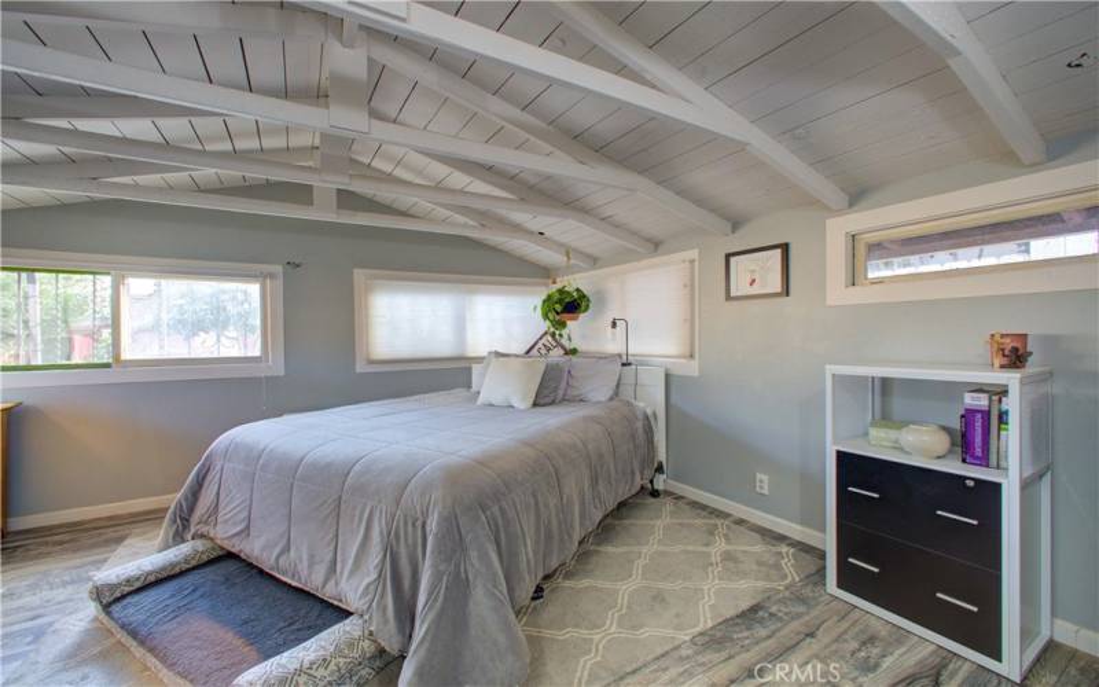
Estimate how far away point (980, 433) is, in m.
1.725
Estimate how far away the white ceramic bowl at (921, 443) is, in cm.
185.8
